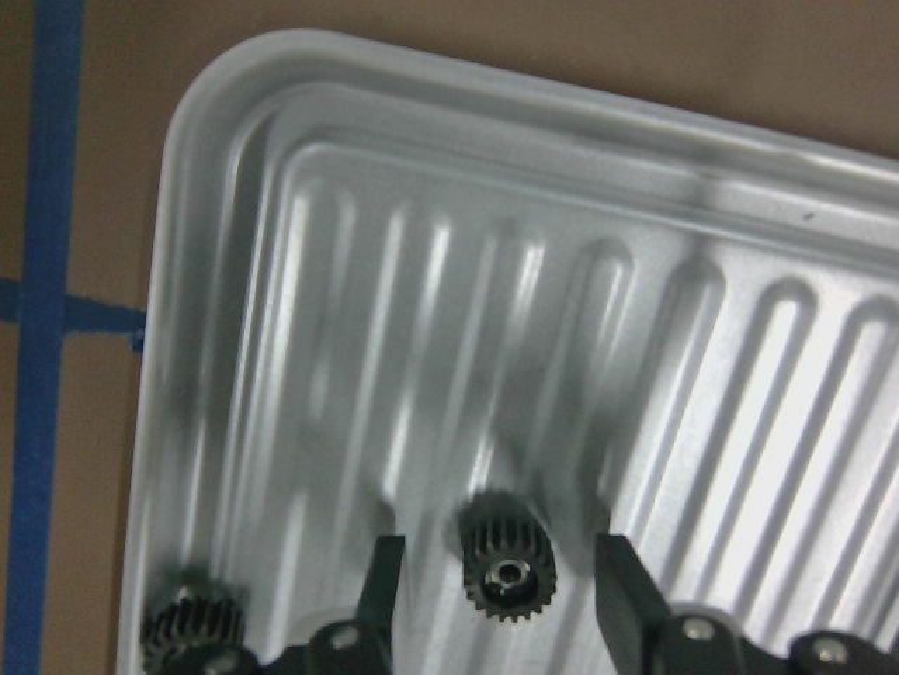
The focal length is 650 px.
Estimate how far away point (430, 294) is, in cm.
14.2
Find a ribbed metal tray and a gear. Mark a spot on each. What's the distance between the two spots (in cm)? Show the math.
Ribbed metal tray: pixel (444, 280), depth ≈ 14.1 cm
Gear: pixel (507, 549), depth ≈ 14.3 cm
Offset across the image ≈ 6.0 cm
Depth offset = 14.3 − 14.1 = 0.2 cm
Total distance = √(offset across the image² + depth offset²) = √(6.0² + 0.2²) = 6.0 cm
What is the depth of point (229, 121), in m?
0.128
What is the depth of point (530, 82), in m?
0.125
